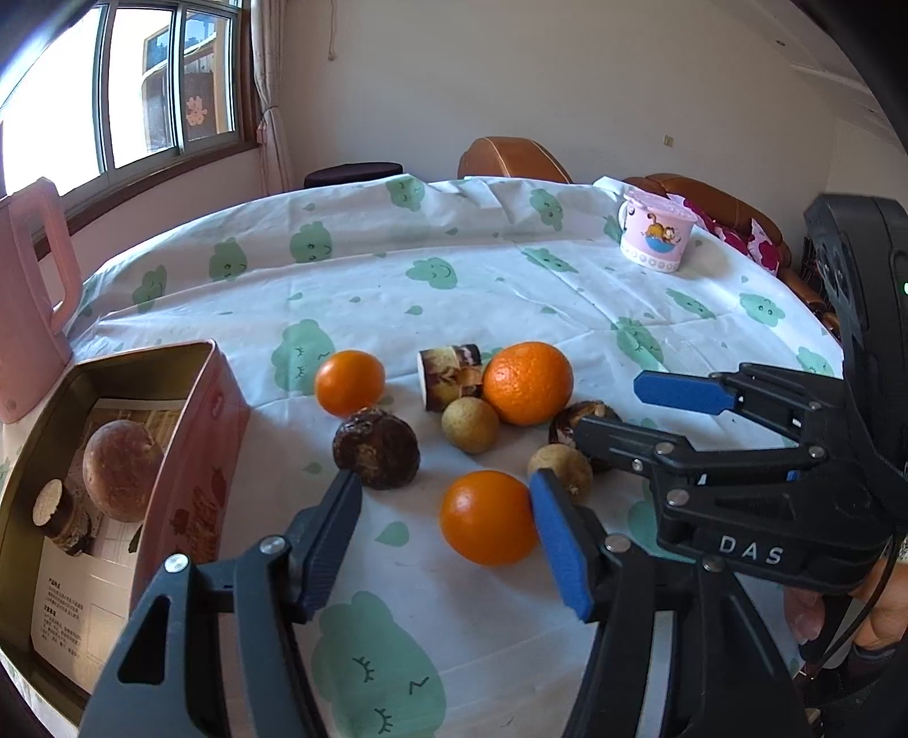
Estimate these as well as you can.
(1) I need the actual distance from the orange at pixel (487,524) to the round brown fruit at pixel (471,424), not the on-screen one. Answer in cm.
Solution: 5.3 centimeters
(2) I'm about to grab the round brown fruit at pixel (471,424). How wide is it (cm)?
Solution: 2.7 centimeters
